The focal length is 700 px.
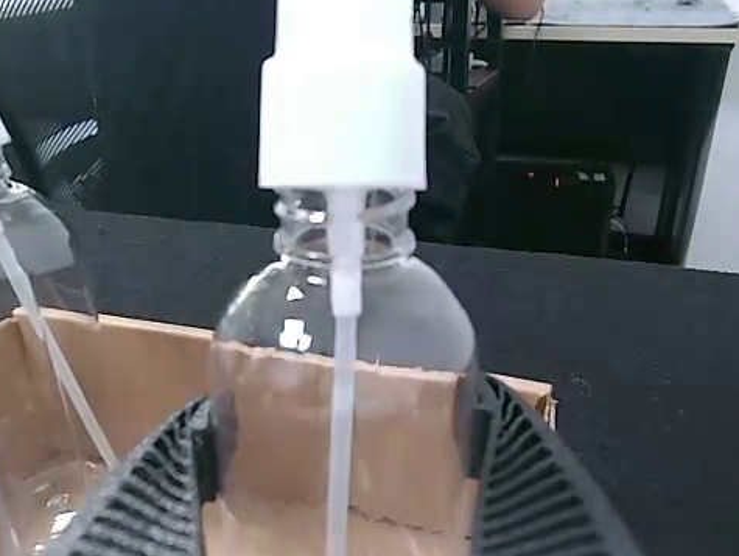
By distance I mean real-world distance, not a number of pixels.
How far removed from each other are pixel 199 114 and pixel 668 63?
1.34 metres

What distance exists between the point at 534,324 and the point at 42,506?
0.600 feet

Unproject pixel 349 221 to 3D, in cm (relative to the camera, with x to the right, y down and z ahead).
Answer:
(-0.3, -0.8, 10.5)

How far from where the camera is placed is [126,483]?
102 millimetres

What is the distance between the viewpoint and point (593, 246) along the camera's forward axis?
171.1cm

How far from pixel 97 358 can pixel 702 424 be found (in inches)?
7.25

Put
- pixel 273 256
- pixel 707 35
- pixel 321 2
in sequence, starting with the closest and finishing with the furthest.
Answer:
pixel 321 2 < pixel 273 256 < pixel 707 35

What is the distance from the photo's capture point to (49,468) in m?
0.18

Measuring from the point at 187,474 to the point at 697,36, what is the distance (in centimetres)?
156.1

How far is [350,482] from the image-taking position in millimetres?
110

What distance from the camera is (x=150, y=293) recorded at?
309mm

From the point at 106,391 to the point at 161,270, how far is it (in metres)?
0.14

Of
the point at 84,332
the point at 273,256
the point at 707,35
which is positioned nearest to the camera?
the point at 84,332

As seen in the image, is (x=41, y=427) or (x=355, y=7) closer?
(x=355, y=7)

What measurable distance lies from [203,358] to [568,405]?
0.12 meters

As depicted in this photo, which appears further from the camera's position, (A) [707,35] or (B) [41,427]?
(A) [707,35]

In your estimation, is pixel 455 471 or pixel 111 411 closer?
pixel 455 471

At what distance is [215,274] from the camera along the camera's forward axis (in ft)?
1.05

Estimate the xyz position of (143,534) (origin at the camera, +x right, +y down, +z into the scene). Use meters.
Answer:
(-0.030, 0.034, 0.094)

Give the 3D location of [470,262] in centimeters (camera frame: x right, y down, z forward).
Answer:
(4.7, -0.7, 32.6)

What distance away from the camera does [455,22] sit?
1.11 meters

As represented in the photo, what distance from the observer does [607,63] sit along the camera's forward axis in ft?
5.34

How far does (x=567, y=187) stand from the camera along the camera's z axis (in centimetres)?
168.1
